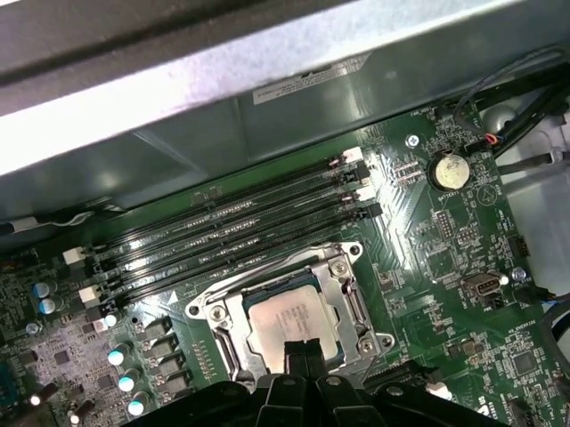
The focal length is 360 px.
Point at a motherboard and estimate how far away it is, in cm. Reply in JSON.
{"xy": [370, 242], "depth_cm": 19.9}
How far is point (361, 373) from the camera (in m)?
0.199
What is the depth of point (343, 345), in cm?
19.2
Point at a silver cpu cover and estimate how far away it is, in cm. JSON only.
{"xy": [252, 313], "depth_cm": 18.7}
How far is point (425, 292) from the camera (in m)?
0.202
